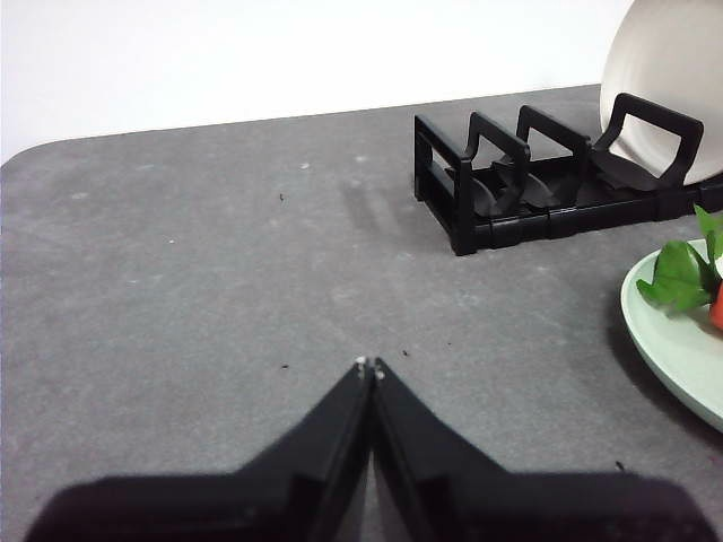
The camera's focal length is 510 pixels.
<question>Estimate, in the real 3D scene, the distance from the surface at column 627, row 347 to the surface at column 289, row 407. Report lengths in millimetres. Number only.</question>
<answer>199</answer>
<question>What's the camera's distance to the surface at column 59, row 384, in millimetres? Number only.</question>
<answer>303</answer>
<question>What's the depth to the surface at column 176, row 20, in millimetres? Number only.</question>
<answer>645</answer>
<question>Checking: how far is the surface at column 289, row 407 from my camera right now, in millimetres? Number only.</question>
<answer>280</answer>
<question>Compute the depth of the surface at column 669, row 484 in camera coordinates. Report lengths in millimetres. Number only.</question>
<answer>57</answer>
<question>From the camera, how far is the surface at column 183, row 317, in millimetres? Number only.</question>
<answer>351</answer>
